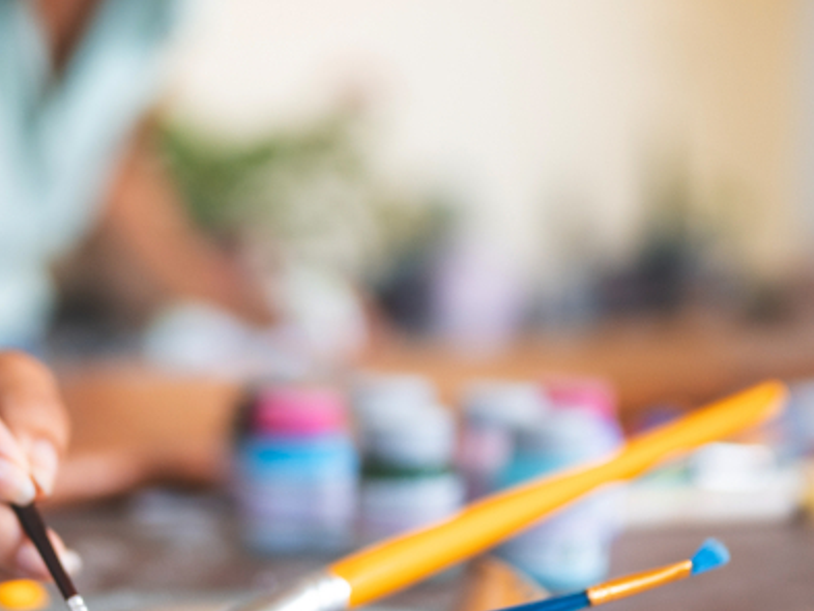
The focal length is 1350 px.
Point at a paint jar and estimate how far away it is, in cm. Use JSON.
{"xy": [583, 518], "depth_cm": 45.2}
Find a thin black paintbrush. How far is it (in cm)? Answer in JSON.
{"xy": [21, 510], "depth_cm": 33.6}
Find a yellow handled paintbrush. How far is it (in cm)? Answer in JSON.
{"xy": [419, 549], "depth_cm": 35.7}
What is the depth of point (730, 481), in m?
0.57
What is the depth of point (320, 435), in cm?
51.5
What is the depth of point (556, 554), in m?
0.45
